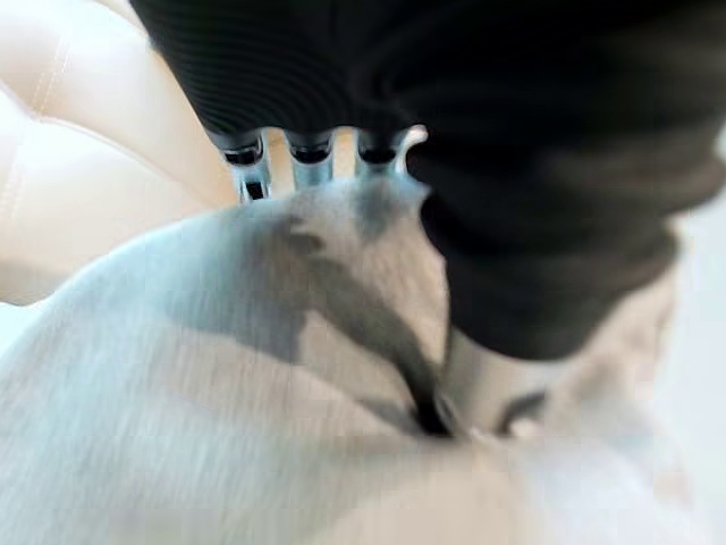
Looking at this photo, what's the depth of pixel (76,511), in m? 0.078 m
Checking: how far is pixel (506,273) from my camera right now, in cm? 6.4 cm
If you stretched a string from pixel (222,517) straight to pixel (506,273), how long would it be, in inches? 3.1 in
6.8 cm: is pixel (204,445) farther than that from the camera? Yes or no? yes
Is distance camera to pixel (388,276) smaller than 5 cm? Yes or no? no
